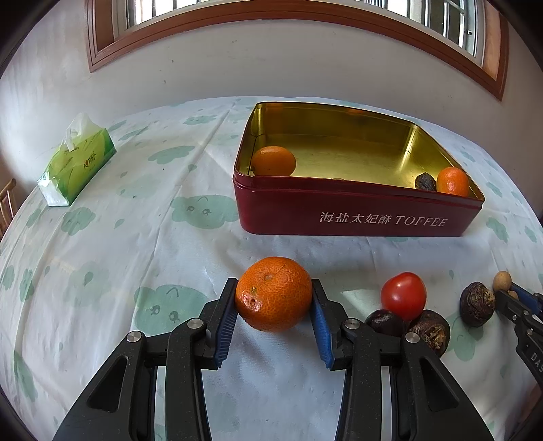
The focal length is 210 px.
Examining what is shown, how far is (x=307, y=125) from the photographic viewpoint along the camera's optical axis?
25.5 cm

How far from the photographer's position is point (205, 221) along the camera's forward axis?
16.5cm

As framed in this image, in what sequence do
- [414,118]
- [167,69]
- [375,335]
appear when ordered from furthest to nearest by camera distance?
[167,69] > [414,118] > [375,335]

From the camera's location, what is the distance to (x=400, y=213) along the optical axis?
0.135m

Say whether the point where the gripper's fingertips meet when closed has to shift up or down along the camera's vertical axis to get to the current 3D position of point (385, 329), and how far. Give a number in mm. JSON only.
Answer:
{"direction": "down", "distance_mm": 18}

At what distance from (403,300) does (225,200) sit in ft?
0.521

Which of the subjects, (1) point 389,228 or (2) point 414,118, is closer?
(1) point 389,228

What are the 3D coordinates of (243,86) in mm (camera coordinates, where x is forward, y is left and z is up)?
(488, 85, 407)

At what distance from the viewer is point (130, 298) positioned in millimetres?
119

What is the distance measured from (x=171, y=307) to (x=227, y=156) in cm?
18.0

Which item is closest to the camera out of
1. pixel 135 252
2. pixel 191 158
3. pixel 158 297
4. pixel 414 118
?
pixel 158 297

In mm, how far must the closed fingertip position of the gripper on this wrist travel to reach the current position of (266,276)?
33

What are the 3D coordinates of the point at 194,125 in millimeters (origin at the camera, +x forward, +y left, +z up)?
(307, 133, 177)

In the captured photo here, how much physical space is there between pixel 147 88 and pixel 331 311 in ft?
2.509

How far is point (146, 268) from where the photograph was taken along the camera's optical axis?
0.136 m

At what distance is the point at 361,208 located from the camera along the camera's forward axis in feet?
0.438

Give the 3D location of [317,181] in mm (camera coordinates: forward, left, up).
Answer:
(120, -26, 28)

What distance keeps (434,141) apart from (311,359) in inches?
11.05

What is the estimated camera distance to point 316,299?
0.321ft

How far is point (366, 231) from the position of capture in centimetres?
15.1

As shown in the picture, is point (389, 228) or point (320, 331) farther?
point (389, 228)

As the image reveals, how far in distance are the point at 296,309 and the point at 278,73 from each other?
591 millimetres

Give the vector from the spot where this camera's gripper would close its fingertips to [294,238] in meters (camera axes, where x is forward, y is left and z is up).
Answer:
(0.024, -0.016, 0.028)

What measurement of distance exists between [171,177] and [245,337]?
183 mm

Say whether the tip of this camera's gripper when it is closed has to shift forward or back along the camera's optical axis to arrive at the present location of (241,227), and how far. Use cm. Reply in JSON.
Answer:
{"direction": "forward", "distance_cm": 3.2}

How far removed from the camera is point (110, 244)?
14.9cm

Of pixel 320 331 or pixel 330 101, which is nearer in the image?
pixel 320 331
